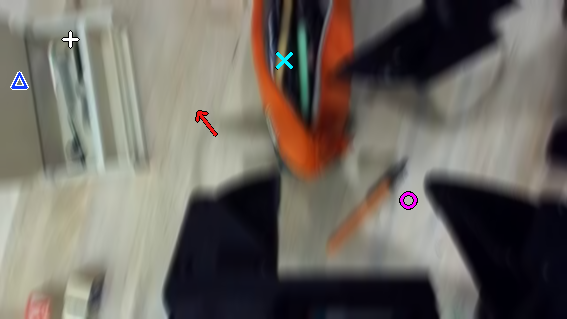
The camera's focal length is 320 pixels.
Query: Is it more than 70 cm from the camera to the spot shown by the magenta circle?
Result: no
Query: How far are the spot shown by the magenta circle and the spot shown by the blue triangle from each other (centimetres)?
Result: The distance separating the spot shown by the magenta circle and the spot shown by the blue triangle is roughly 48.1 cm.
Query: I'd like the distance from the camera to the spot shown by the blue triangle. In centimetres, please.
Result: Relative to the camera, the spot shown by the blue triangle sits at a depth of 36.3 cm.
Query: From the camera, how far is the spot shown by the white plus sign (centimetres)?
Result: The depth of the spot shown by the white plus sign is 40.7 cm.
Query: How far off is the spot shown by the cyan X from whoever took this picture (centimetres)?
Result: From where the picture was taken, the spot shown by the cyan X is about 37.3 cm away.
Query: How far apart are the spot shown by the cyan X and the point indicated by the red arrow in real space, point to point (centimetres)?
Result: As the crow flies, the spot shown by the cyan X to the point indicated by the red arrow is 13.1 cm.
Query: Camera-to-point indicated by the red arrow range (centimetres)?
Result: The camera depth at the point indicated by the red arrow is 41.7 cm.
